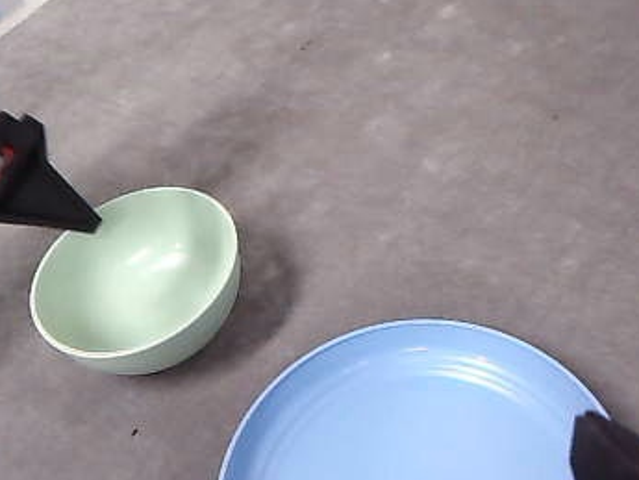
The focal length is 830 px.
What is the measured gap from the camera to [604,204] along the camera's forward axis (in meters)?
0.527

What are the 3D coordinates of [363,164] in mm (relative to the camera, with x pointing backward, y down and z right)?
(-600, -54, 32)

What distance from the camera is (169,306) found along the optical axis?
546 millimetres

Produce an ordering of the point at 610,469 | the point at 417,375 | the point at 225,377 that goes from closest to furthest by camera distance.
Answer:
1. the point at 610,469
2. the point at 417,375
3. the point at 225,377

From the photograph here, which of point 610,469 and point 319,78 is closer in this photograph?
point 610,469

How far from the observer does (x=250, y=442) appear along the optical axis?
0.448m

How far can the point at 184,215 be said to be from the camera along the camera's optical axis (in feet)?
1.833

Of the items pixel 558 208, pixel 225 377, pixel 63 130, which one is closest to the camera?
pixel 225 377

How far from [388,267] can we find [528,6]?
0.919 ft

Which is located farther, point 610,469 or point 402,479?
point 402,479

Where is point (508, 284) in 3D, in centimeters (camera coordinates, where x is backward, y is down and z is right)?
(-50.2, 2.6, 11.1)

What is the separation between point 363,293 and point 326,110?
0.618ft

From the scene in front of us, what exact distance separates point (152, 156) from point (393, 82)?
0.199 metres

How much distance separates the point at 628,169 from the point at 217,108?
319mm

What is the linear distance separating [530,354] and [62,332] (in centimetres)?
28.0

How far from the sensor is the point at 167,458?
0.471m

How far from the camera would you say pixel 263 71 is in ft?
2.310

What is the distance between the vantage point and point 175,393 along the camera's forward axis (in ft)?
1.637

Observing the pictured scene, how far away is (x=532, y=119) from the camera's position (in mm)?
592

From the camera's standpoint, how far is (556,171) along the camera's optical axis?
21.81 inches

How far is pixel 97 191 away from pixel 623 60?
401mm

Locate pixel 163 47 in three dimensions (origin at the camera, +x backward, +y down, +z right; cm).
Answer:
(-76.4, -17.8, -14.4)

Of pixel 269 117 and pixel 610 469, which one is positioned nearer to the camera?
pixel 610 469
